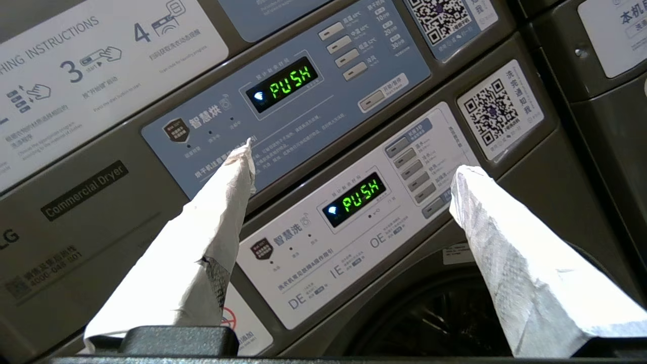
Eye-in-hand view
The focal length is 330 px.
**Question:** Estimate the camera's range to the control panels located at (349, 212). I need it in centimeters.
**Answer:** Around 34.2 cm.

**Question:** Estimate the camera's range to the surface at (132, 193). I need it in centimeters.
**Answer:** Around 29.3 cm.

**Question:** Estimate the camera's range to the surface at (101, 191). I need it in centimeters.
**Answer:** Around 28.6 cm.

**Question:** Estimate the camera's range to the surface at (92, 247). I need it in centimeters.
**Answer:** Around 28.9 cm.

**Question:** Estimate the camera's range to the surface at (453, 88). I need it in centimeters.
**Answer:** Around 37.1 cm.

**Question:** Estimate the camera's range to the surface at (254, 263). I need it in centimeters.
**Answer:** Around 32.4 cm.

